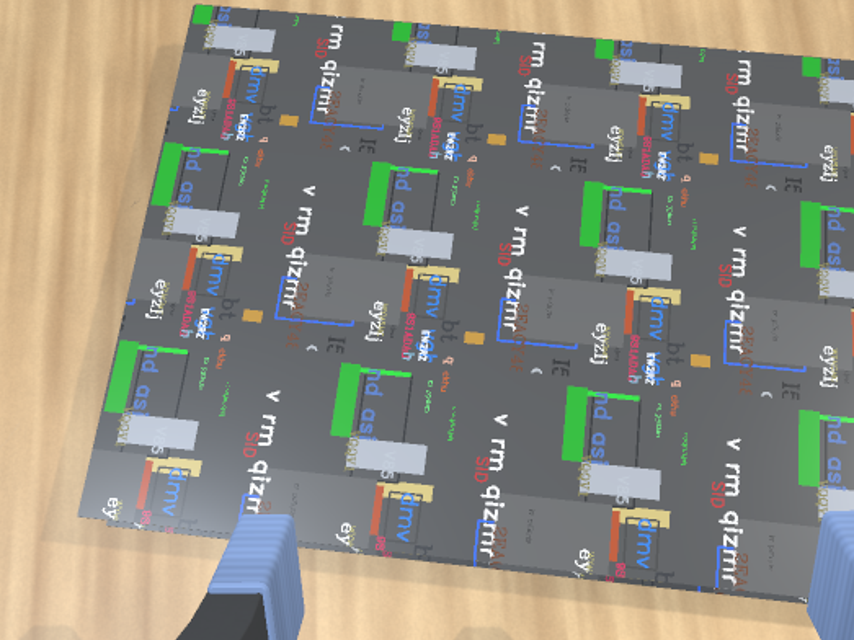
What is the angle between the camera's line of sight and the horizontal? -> 70 degrees
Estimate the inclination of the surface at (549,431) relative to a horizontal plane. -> 0 degrees
